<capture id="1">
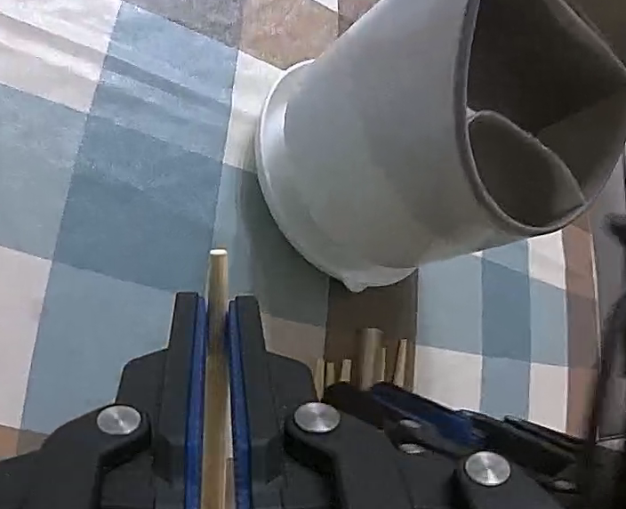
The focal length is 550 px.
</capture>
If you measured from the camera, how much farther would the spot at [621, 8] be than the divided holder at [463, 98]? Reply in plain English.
The range offset of the spot at [621, 8] beyond the divided holder at [463, 98] is 1.4 inches.
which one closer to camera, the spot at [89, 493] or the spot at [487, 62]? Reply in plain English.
Between the spot at [89, 493] and the spot at [487, 62], the one that comes first in depth is the spot at [89, 493].
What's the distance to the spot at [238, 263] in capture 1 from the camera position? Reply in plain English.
From where the picture was taken, the spot at [238, 263] in capture 1 is about 9.2 inches away.
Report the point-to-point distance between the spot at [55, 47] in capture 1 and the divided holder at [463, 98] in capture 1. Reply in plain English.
The 3D distance between the spot at [55, 47] in capture 1 and the divided holder at [463, 98] in capture 1 comes to 6.4 inches.
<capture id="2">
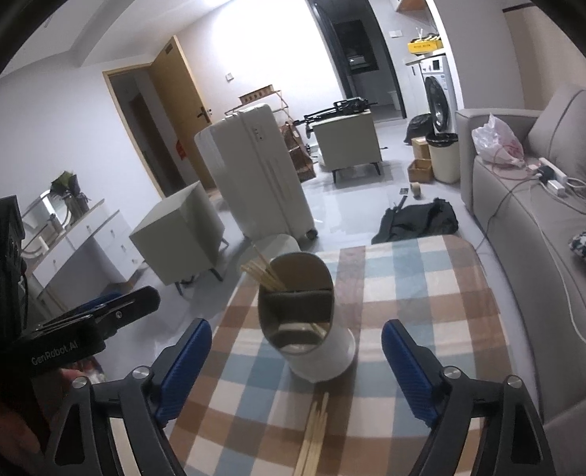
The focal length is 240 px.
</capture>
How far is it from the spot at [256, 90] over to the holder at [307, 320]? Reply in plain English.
Taking depth into account, the spot at [256, 90] and the holder at [307, 320] are 102.7 inches apart.
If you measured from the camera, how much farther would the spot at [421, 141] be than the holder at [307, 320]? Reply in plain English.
Depth-wise, the spot at [421, 141] exceeds the holder at [307, 320] by 49.3 inches.
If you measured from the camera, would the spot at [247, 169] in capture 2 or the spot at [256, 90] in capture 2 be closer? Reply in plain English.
Looking at the spot at [247, 169] in capture 2 and the spot at [256, 90] in capture 2, what sits nearer the lens is the spot at [247, 169] in capture 2.
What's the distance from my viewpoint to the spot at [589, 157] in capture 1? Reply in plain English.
The spot at [589, 157] in capture 1 has a depth from the camera of 8.3 inches.
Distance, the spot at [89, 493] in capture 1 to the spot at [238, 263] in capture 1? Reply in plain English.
The spot at [89, 493] in capture 1 and the spot at [238, 263] in capture 1 sit about 6.8 inches from each other.
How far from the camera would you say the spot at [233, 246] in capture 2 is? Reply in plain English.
The spot at [233, 246] in capture 2 sits 61.5 inches from the camera.
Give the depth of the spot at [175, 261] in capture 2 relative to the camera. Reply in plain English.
The camera's distance to the spot at [175, 261] in capture 2 comes out to 46.3 inches.
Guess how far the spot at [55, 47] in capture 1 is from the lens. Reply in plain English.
The z-distance from the camera to the spot at [55, 47] in capture 1 is 7.7 inches.
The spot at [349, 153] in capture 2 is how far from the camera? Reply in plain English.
The camera's distance to the spot at [349, 153] in capture 2 comes out to 65.8 inches.
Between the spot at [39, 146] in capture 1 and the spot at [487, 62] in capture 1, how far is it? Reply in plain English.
Measured in 3D, the distance from the spot at [487, 62] in capture 1 to the spot at [39, 146] in capture 1 is 6.9 inches.
